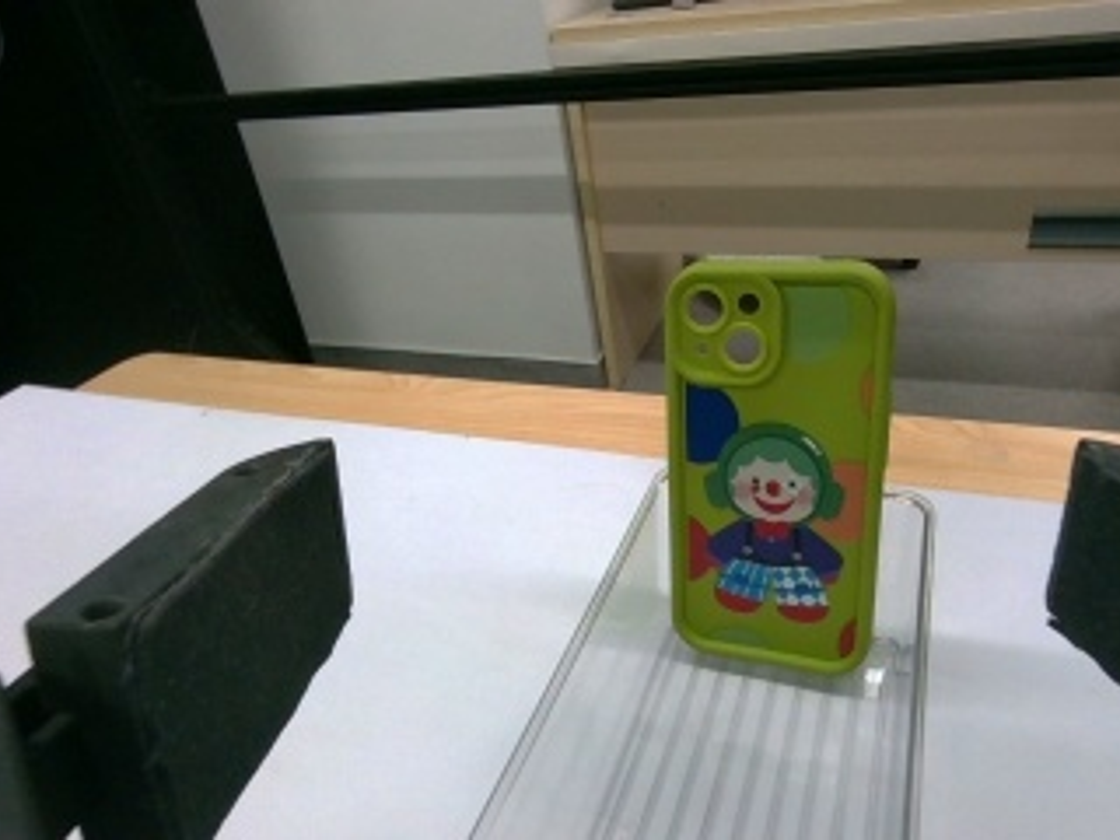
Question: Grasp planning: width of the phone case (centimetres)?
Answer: Best guess: 7.4cm.

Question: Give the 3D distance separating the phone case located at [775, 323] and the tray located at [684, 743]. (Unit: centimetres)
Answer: About 15.3cm, straight-line.

